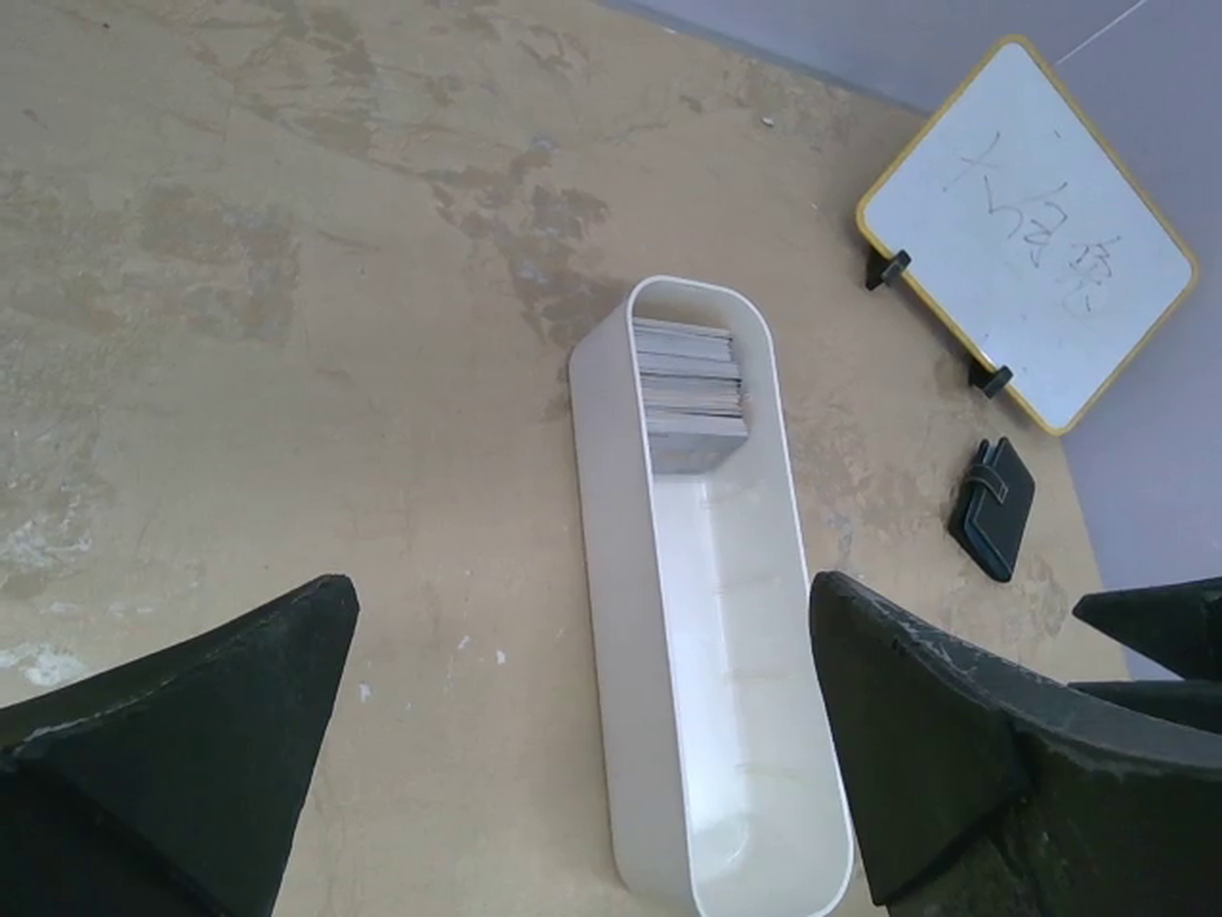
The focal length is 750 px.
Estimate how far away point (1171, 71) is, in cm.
70.5
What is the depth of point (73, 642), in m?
0.304
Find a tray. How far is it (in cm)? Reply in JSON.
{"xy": [611, 574], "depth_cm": 40.2}
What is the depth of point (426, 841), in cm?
35.2
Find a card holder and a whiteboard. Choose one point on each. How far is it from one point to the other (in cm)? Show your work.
Card holder: pixel (995, 507), depth ≈ 62.0 cm
Whiteboard: pixel (1028, 234), depth ≈ 64.9 cm
Gap across the image ≈ 24.3 cm
Depth gap = 64.9 − 62.0 = 2.9 cm
Distance = √(gap across the image² + depth gap²) = √(24.3² + 2.9²) = 24.5 cm
